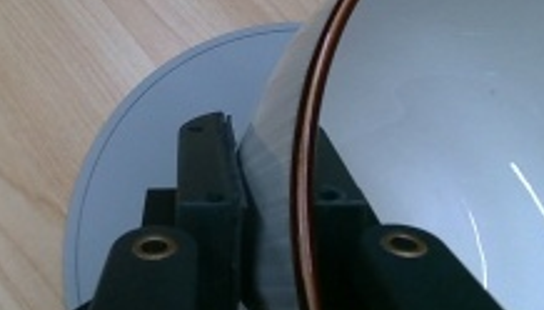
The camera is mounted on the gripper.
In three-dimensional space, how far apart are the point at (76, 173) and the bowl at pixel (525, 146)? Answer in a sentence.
The distance is about 5 inches.
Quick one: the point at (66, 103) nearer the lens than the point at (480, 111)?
no
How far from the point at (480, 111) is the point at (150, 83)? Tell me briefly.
About 4 inches, straight-line.
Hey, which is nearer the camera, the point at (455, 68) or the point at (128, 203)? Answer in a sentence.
The point at (455, 68) is nearer the lens.
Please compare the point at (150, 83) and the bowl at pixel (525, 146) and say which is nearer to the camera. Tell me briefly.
Going with the bowl at pixel (525, 146).
